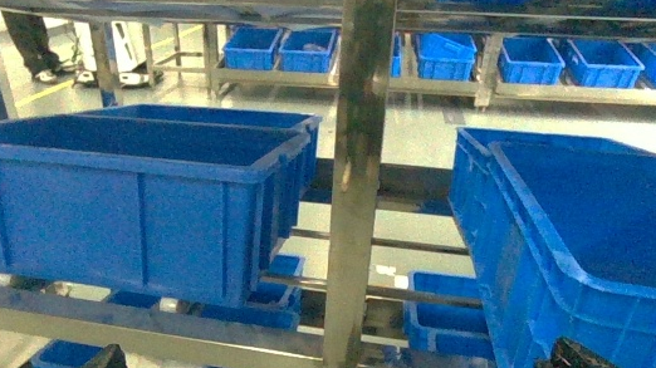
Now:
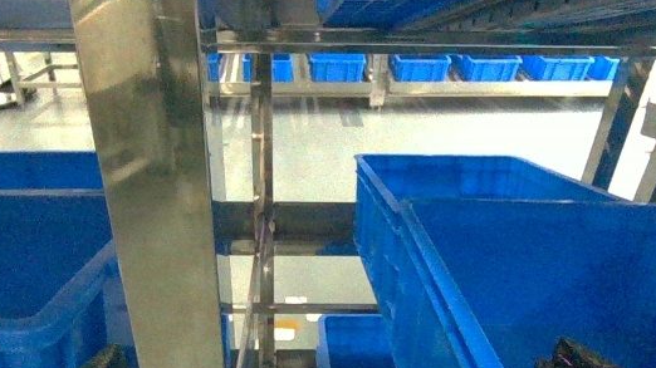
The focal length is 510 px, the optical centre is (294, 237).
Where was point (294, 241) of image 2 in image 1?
[395, 198]
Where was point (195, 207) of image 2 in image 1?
[381, 66]
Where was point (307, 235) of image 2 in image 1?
[407, 194]
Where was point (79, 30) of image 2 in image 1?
out of view
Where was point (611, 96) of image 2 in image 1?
out of view
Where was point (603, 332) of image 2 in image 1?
out of view
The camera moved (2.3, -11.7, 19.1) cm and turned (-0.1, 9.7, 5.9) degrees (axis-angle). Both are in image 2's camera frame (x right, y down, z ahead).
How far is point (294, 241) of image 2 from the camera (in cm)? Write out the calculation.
Match in image 1: (395, 198)
Lens distortion: small
With the camera's turn undone = (395, 198) rotated by (0.1, -9.7, -5.9) degrees = (303, 192)
Shift in y = 192 - 241 = -49 px
Pixels from centre = 192 - 237 = -45 px
Depth = (focal length * move down - pixels from centre * move ahead) / shift = (510 * (-11.7) - (-45) * 19.1) / (-49) = (-5967 - (-859.5)) / (-49) = -5107.5 / (-49) = 104.2 cm
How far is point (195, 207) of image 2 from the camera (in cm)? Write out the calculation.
Match in image 1: (381, 66)
Lens distortion: small
With the camera's turn undone = (381, 66) rotated by (0.1, -9.7, -5.9) degrees = (276, 63)
Shift in y = 63 - 207 = -144 px
Pixels from centre = 63 - 237 = -174 px
Depth = (focal length * move down - pixels from centre * move ahead) / shift = (510 * (-11.7) - (-174) * 19.1) / (-144) = (-5967 - (-3323.4)) / (-144) = -2643.6 / (-144) = 18.4 cm
